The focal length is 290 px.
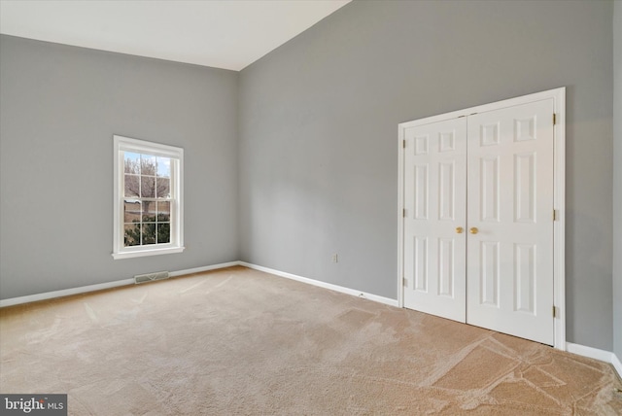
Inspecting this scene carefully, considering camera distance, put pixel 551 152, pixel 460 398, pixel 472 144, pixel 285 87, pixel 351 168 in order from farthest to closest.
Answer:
pixel 285 87 → pixel 351 168 → pixel 472 144 → pixel 551 152 → pixel 460 398

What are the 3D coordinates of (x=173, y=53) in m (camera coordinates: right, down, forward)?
(-2.19, -2.45, 4.59)

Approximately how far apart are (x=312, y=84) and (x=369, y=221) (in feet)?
7.53

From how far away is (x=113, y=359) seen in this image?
231 centimetres

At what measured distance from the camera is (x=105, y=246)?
426 centimetres

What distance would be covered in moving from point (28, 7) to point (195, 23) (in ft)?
5.64

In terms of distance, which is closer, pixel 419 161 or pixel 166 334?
pixel 166 334

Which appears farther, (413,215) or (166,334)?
(413,215)

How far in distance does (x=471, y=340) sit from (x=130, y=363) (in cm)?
289

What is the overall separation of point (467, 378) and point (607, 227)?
5.31 feet

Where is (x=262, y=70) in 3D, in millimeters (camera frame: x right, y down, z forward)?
(-877, -2506, 5246)

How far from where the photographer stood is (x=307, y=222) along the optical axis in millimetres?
4531

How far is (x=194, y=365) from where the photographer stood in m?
2.21

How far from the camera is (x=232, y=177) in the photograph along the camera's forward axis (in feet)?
18.8

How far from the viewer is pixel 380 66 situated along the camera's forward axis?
3.62 metres

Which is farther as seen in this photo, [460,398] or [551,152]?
[551,152]

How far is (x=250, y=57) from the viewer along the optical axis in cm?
518

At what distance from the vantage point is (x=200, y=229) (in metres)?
5.30

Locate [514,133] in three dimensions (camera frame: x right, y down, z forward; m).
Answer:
(1.88, -0.69, 2.66)

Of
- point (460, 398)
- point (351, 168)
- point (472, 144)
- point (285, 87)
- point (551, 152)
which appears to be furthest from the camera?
point (285, 87)

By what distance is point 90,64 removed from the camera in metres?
4.09

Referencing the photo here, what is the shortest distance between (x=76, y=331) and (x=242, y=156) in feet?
12.4

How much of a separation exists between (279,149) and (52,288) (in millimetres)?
3748
